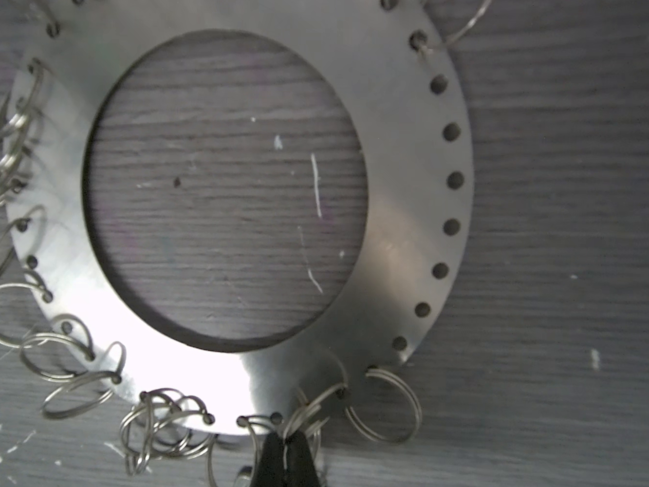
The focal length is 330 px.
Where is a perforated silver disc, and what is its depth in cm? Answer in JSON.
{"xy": [313, 9], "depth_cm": 8.5}
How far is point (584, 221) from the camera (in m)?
0.088
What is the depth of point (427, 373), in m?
0.100
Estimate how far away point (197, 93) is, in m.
0.094
